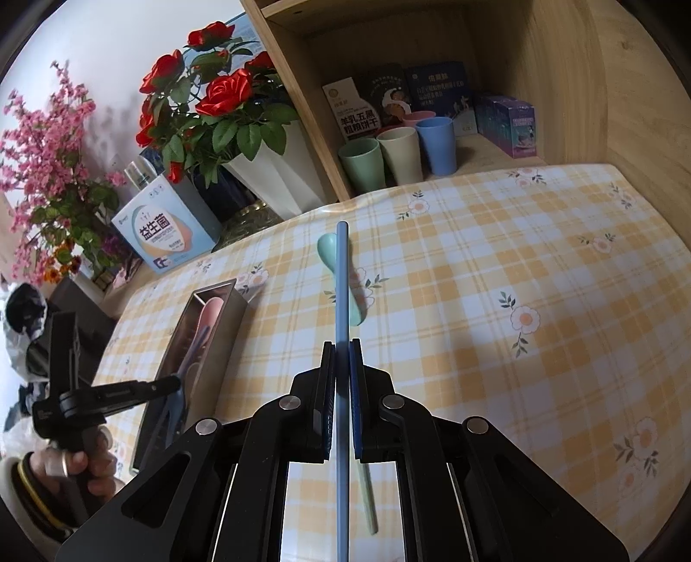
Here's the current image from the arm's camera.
Prompt: camera to the surface at (429, 391) distance pls
Response: Estimated at 0.196 meters.

Prompt: From where the camera stands, is the surface at (147, 202) or the surface at (432, 324) closer?
Response: The surface at (432, 324) is closer to the camera.

Prompt: Depth to the surface at (549, 142), please.
Response: Roughly 0.331 meters.

Prompt: How much farther away does the surface at (245, 161) sit than the surface at (506, 274)?
Response: My estimate is 0.123 meters.

Prompt: Quick check: how far is the surface at (429, 391) from the surface at (549, 142)?
Response: 0.499 meters

Prompt: What is the distance between the surface at (245, 161) and the surface at (147, 202), measured point to point?
Response: It's about 0.353 meters.

Prompt: Estimate the true distance between the surface at (506, 274) and the surface at (543, 125).
Response: roughly 0.372 meters

Prompt: Compute the depth of the surface at (543, 125) in camera coordinates.
Response: Maybe 0.326 meters.

